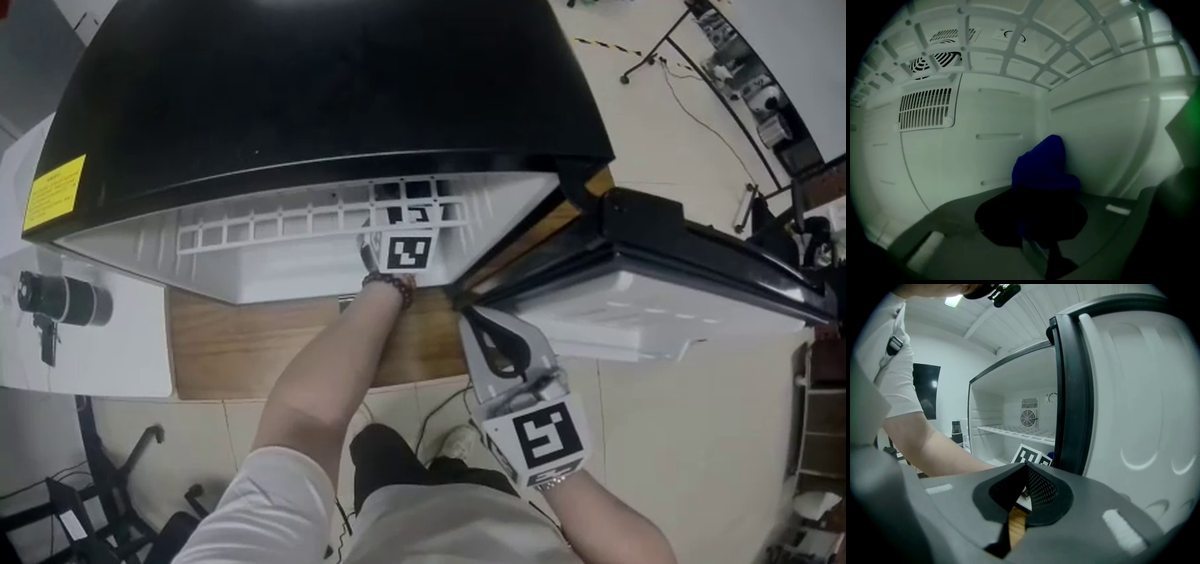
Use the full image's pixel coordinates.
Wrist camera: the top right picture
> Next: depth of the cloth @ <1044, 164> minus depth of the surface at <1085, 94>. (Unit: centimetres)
3.4 cm
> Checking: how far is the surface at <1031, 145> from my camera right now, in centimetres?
11.3 cm
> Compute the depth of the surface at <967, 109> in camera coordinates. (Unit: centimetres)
7.9 cm
